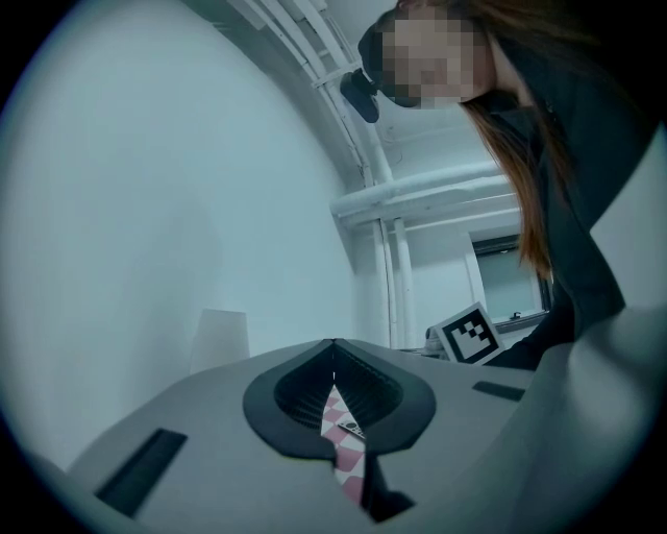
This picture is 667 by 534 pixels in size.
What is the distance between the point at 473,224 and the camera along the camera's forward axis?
113.9 cm

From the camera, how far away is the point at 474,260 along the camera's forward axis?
1.075 m

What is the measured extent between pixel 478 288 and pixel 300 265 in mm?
1386

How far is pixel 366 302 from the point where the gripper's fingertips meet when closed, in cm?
138.1

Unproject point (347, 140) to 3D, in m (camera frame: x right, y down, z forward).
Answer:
(0.142, -1.206, 1.272)

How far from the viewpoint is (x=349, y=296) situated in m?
1.348

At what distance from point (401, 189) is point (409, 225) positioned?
0.478 m

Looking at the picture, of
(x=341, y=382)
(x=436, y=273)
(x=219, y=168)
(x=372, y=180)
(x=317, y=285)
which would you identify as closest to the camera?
(x=341, y=382)

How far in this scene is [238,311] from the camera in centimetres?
48.4

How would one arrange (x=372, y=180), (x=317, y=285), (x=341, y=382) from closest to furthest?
(x=341, y=382) → (x=317, y=285) → (x=372, y=180)

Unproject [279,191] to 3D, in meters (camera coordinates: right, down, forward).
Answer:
(-0.275, -0.390, 0.755)

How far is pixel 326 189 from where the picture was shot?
4.114 ft

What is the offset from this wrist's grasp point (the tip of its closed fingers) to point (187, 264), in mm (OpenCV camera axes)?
(-423, -58, 246)

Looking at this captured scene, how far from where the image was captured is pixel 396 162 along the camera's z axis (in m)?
1.516

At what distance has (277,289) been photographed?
669 mm

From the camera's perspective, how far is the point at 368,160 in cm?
151.1

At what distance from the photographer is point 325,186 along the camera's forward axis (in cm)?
124.3

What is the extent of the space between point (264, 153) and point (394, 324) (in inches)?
53.29

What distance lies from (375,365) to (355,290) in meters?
1.448

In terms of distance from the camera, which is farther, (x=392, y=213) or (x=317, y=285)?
(x=392, y=213)

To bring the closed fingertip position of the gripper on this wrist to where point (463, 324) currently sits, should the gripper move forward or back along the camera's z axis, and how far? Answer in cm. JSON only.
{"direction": "forward", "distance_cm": 3.0}

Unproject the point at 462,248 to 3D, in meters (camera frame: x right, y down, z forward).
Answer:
(1.128, -0.151, 1.146)

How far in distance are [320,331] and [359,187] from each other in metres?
1.500

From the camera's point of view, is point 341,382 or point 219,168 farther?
point 219,168

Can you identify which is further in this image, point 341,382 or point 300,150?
point 300,150

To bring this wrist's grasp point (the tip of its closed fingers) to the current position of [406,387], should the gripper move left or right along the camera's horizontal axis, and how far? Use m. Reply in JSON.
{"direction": "right", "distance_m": 0.021}

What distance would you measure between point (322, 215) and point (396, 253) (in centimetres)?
70.2
